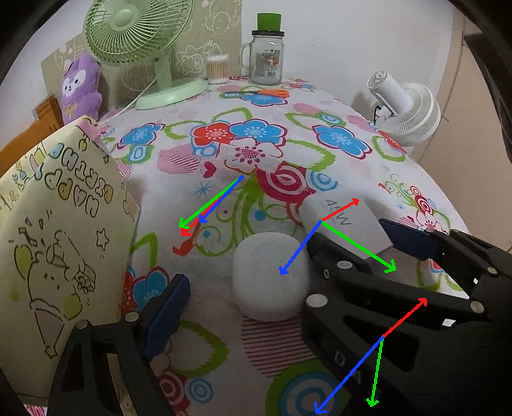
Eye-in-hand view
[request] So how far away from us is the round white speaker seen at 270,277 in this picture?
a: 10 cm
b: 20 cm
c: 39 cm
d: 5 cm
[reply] a
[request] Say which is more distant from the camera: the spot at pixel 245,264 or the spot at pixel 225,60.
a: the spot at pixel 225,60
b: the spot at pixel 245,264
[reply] a
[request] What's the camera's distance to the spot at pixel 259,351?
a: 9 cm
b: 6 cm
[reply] a
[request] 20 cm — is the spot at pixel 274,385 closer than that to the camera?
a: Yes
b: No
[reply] a
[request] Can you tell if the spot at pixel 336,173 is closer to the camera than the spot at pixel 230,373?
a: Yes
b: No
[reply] b
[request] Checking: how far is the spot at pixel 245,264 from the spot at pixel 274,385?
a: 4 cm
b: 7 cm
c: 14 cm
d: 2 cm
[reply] b
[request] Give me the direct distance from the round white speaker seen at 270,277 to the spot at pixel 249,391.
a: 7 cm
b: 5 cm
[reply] a
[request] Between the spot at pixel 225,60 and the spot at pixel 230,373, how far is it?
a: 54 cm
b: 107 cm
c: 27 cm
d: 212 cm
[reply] a
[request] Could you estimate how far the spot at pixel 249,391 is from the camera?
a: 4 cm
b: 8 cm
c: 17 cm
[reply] b
